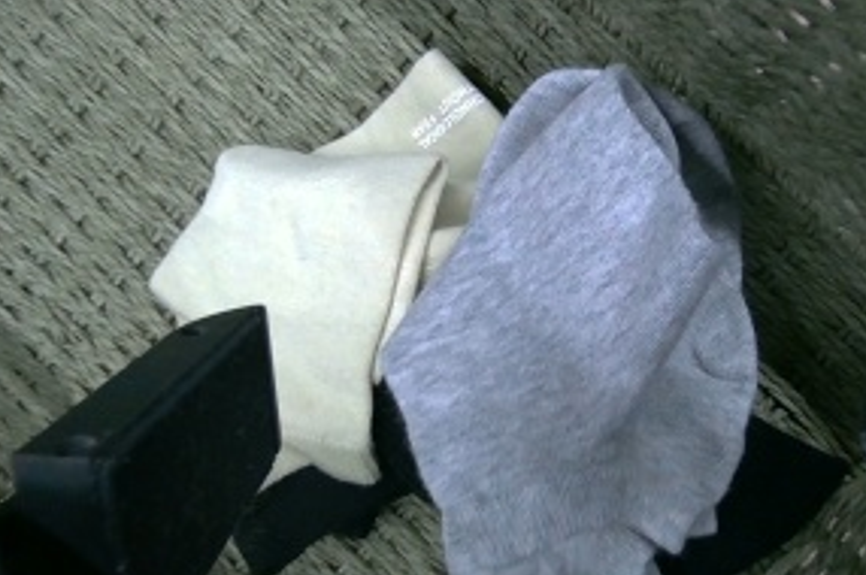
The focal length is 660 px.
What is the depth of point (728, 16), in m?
0.144
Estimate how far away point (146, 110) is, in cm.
21.8
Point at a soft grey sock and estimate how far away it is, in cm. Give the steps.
Location: (537, 340)
Edges: (389, 344), (658, 366)
Size in pixels = √((658 - 389)² + (366 - 344)²) = 270 px
True size ≈ 5.7 cm
Depth = focal length × true size / size in pixels = 660 × 5.7 / 270 = 13.9 cm
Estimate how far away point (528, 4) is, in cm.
20.3
